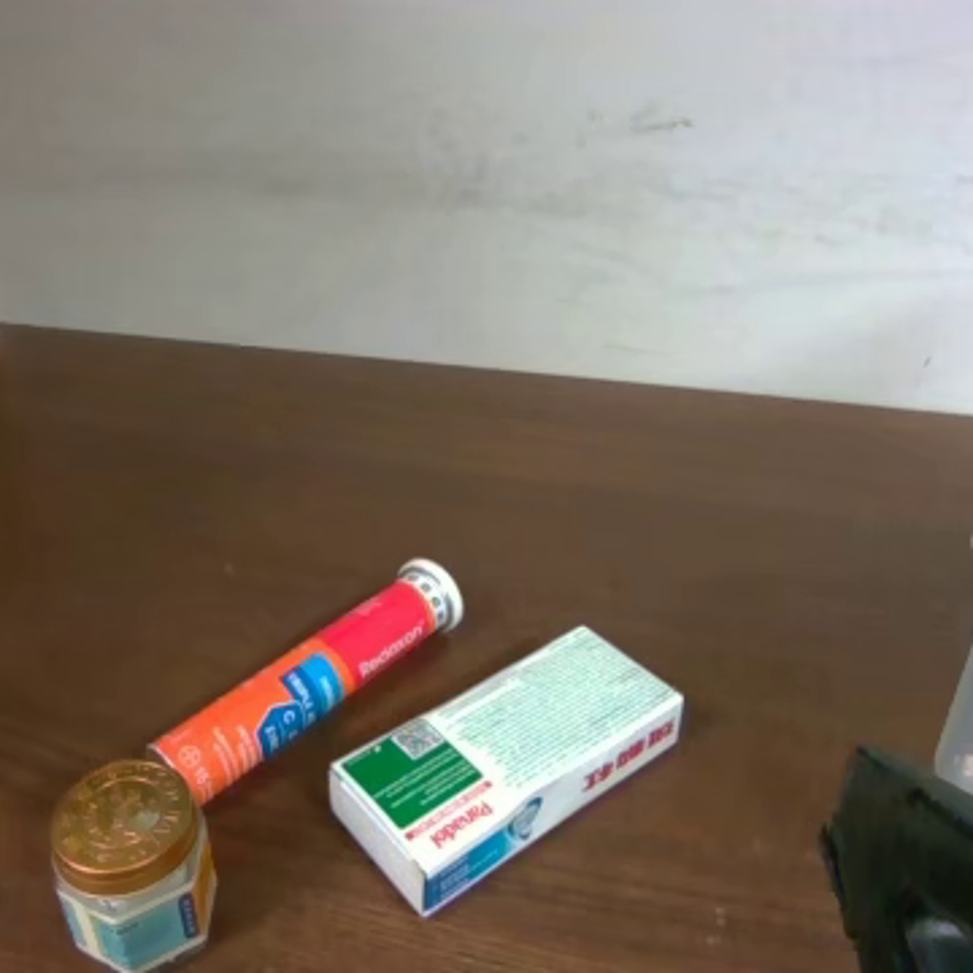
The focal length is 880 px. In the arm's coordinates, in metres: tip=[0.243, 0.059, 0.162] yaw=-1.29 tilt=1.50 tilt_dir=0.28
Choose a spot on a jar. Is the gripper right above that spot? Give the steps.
Jar: at (133, 868)
Spot straight below the gripper: below the picture
Gap right in the picture ≈ -0.073 m
Gap up in the picture ≈ 0.082 m
Picture right, in the arm's axes = (cos(yaw), sin(yaw)) = (cos(-1.29), sin(-1.29)) = (0.277, -0.961)
Picture up, in the arm's axes = (-sin(yaw), cos(yaw)) = (0.961, 0.277)
Move = gap right × picture right + gap up × picture up = -0.073 × (0.277, -0.961) + 0.082 × (0.961, 0.277) = (0.059, 0.093) m
Target = tip + move = (0.243, 0.059) + (0.059, 0.093) = (0.302, 0.152) m
Distance to move = √(0.059² + 0.093²) = 0.110 m
Lined up (within 0.02 m)? 0.110 ≥ 0.02, so no
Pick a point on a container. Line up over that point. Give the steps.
Container: at (266, 712)
Spot straight below the gripper: below the picture
Gap right in the picture ≈ -0.054 m
Gap up in the picture ≈ 0.164 m
Picture right, in the arm's axes = (cos(yaw), sin(yaw)) = (cos(-1.29), sin(-1.29)) = (0.277, -0.961)
Picture up, in the arm's axes = (-sin(yaw), cos(yaw)) = (0.961, 0.277)
Move = gap right × picture right + gap up × picture up = -0.054 × (0.277, -0.961) + 0.164 × (0.961, 0.277) = (0.143, 0.097) m
Target = tip + move = (0.243, 0.059) + (0.143, 0.097) = (0.386, 0.156) m
Distance to move = √(0.143² + 0.097²) = 0.173 m
Lined up to begin with (within 0.02 m)? 0.173 ≥ 0.02, so no
